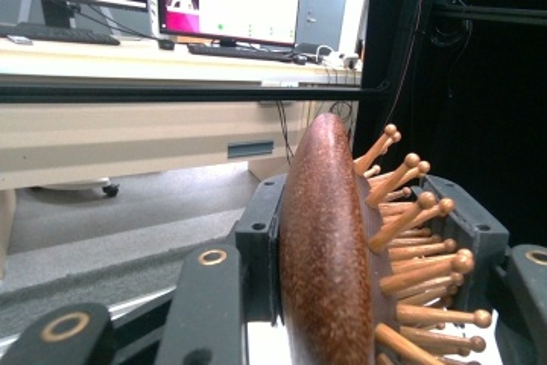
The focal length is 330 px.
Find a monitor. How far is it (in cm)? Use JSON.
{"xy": [259, 22], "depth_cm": 152.8}
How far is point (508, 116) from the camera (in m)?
1.15
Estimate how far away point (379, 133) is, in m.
1.36
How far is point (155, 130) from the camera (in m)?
1.20
